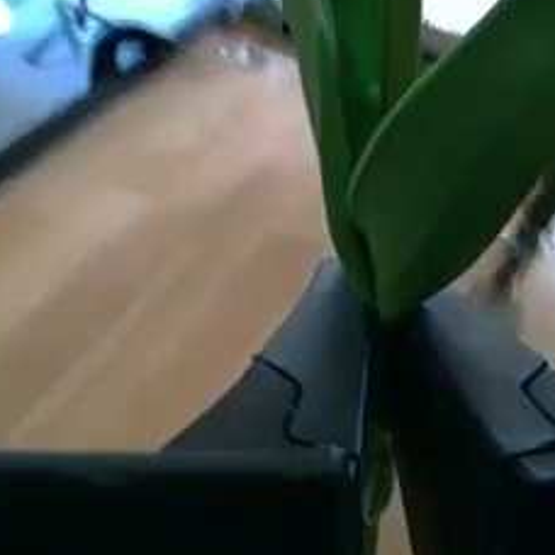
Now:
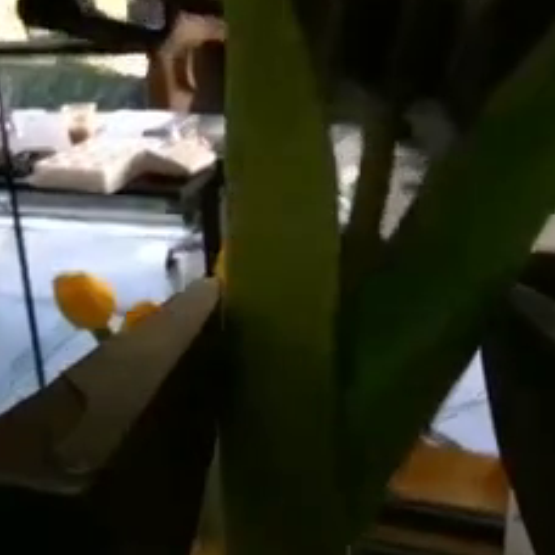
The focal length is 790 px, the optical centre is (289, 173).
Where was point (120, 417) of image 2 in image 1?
on the gripper
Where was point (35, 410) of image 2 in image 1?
on the gripper
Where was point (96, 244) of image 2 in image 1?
out of view
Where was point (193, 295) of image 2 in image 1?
on the gripper
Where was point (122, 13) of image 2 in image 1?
out of view
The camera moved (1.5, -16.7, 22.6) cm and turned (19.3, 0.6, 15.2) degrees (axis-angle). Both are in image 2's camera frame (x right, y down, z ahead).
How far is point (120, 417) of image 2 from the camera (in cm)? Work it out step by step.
Same point in image 1: it moves with the camera, so can't triangulate
Estimated depth ≈ 6.7 cm
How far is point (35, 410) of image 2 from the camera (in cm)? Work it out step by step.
Same point in image 1: it moves with the camera, so can't triangulate
Estimated depth ≈ 6.6 cm
